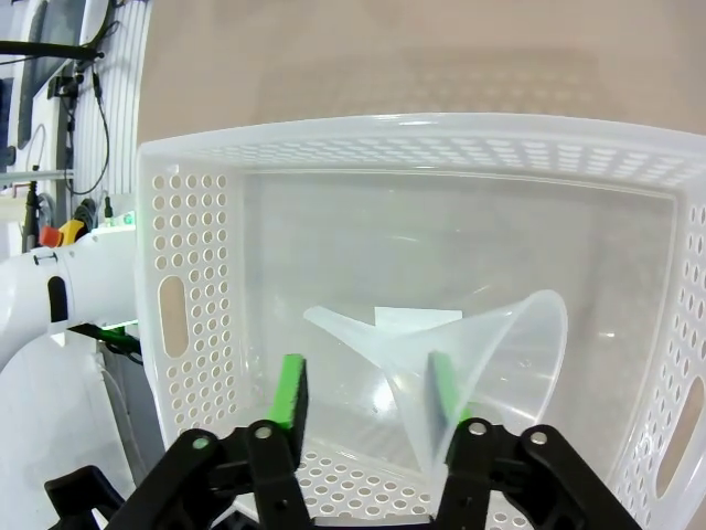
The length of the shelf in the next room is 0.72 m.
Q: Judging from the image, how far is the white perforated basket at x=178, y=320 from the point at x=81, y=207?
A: 62.0 centimeters
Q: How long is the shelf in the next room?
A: The shelf in the next room is 0.72 m long.
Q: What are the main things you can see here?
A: Basket, clear funnel-shaped item, gripper, robot arm, cables
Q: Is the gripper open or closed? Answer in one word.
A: Open
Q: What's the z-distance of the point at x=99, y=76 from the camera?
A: 59.9 centimeters
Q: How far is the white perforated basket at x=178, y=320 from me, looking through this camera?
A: 23.5 centimeters
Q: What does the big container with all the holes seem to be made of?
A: White plastic
